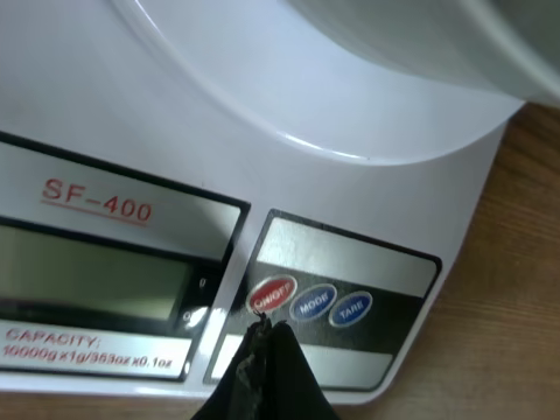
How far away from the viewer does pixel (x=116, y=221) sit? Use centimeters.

9 centimeters

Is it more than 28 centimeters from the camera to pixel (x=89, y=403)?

no

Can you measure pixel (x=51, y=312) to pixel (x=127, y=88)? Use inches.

2 inches

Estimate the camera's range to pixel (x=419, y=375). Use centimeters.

17 centimeters

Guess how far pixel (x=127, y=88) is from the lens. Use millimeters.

81 millimeters

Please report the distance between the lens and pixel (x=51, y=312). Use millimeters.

89 millimeters

